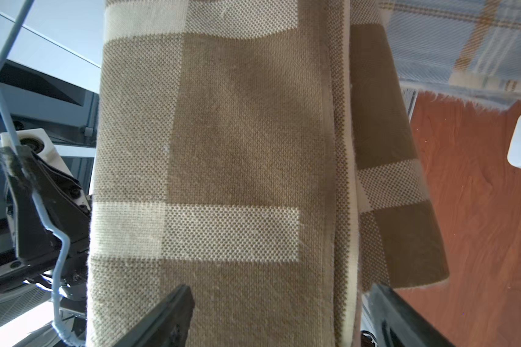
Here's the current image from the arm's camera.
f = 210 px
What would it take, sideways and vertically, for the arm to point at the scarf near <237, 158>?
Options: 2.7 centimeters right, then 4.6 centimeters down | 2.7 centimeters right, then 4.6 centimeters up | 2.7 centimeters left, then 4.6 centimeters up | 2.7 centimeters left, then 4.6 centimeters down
2.7 centimeters left, then 4.6 centimeters up
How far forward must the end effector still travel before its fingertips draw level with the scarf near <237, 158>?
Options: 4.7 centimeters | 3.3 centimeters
4.7 centimeters
